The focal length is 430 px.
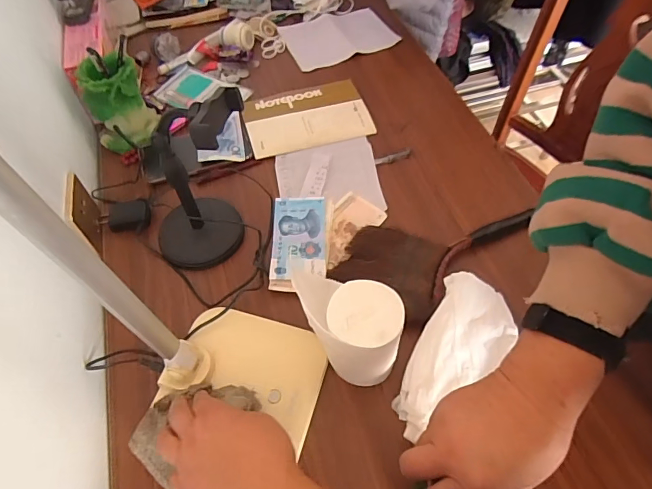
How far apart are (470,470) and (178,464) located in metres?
0.231

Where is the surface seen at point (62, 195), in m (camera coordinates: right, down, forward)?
(-0.315, -0.059, 0.512)

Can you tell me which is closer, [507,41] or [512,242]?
[512,242]

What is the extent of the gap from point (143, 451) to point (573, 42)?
1.476m

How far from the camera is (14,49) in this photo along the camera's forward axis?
0.502 m

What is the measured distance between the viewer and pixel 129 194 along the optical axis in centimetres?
62.0

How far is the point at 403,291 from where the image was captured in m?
0.499

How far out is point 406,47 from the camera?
818mm

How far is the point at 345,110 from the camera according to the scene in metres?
0.713

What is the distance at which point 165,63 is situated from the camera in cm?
78.5

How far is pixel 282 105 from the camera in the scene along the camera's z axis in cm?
71.7

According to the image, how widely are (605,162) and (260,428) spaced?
33.6cm

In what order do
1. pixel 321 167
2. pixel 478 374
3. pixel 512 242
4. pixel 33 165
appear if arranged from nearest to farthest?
pixel 478 374, pixel 33 165, pixel 512 242, pixel 321 167

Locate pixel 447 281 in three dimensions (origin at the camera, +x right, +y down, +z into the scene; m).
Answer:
(0.139, 0.042, 0.489)

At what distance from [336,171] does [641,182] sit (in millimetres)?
401

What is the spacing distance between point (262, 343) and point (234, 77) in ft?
1.706

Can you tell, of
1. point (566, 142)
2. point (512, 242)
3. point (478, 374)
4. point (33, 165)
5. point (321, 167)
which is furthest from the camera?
point (566, 142)

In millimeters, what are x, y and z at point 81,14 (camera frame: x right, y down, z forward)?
(-398, -374, 697)

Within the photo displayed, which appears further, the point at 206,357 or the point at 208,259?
the point at 208,259

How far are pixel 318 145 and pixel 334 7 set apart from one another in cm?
39.6

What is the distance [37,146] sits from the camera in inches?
19.75

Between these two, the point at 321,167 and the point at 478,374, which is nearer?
the point at 478,374

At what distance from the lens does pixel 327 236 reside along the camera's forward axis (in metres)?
0.577
